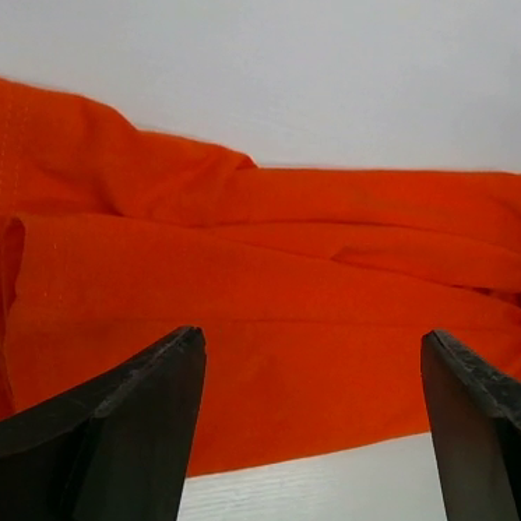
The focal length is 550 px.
Input: Check whether the orange cloth seen at x=112, y=233 sits less than 90 millimeters away from the jaw tips. (Y/N)
Output: N
